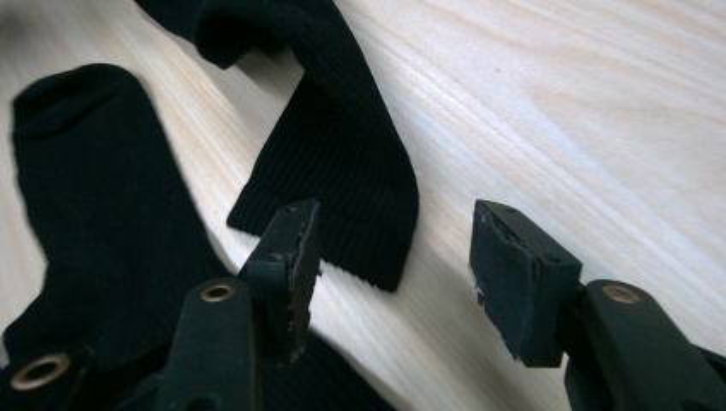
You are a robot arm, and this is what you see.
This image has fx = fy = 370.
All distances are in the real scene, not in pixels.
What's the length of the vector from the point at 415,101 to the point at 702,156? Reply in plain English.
Somewhere around 9.6 cm.
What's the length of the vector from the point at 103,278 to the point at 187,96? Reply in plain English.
Somewhere around 9.4 cm.
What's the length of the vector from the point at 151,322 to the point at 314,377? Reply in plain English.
Somewhere around 6.6 cm.
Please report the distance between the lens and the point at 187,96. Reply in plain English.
That's 18.7 cm.
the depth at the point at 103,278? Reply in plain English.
Looks like 16.4 cm.
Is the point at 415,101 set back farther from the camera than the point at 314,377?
yep
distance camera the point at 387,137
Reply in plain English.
Looks like 13.1 cm.
